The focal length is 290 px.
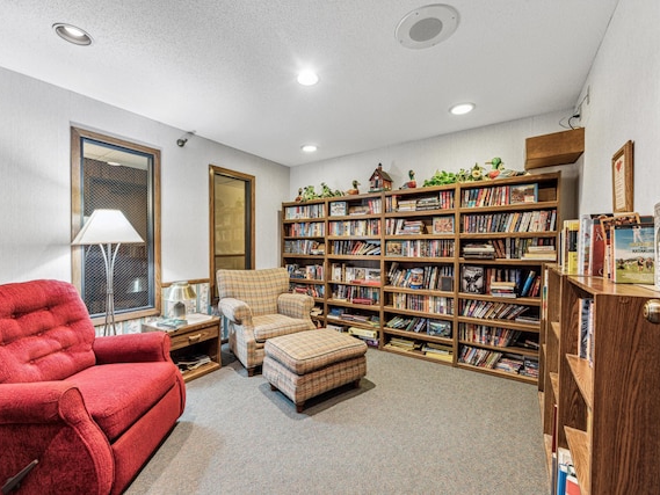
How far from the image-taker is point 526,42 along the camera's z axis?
175 cm

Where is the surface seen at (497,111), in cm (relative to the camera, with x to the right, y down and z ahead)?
(148, -121, 267)

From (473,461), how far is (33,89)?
12.3 feet

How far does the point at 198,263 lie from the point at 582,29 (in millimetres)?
3497

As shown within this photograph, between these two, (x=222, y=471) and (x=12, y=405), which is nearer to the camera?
(x=12, y=405)

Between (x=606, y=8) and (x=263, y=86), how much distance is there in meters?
1.98

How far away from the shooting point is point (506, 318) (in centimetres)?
274

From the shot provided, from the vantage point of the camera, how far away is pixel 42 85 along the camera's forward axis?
206 cm

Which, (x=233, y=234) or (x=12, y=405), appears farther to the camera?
(x=233, y=234)

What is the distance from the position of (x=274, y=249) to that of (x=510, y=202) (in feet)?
9.45

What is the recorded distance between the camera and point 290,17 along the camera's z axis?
4.99ft

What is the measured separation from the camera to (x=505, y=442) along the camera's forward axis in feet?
5.90

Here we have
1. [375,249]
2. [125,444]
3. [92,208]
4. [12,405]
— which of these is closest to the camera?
[12,405]

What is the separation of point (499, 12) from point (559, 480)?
2.14m

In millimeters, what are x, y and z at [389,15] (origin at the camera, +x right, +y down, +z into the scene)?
(302, -1203, 1526)

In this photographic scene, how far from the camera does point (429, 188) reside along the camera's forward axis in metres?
3.05

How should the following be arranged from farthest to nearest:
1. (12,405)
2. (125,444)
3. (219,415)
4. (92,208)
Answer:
(92,208) → (219,415) → (125,444) → (12,405)

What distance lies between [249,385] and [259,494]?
3.66ft

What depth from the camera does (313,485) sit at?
1440 millimetres

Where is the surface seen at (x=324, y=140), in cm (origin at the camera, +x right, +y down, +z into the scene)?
(-8, -123, 335)

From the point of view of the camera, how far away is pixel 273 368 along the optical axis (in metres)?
2.27

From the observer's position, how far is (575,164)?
2.57m

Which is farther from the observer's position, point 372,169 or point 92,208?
point 372,169
